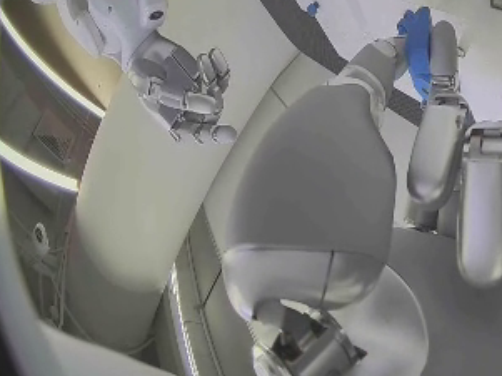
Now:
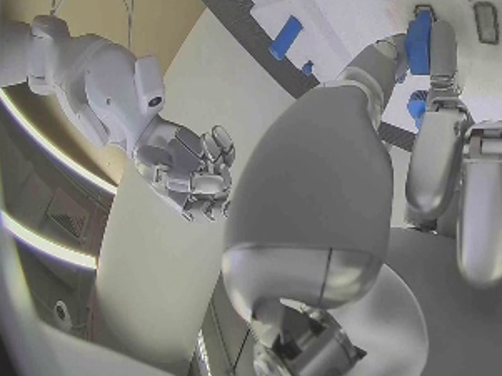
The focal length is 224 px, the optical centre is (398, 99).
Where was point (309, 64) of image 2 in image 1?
[315, 5]
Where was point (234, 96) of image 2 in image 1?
[232, 31]
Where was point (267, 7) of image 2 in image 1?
out of view
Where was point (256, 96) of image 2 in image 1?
[253, 35]
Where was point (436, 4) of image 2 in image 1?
out of view
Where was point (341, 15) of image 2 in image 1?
out of view
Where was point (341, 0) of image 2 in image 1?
out of view
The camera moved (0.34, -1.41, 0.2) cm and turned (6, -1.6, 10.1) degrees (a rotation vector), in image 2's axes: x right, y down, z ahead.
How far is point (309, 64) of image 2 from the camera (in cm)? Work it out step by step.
Match in image 1: (315, 5)
Lens distortion: too large to triangulate
Depth by eye ≈ 27.7 cm
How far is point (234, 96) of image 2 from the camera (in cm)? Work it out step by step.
Match in image 1: (232, 31)
Lens distortion: too large to triangulate
Depth by eye ≈ 112.0 cm
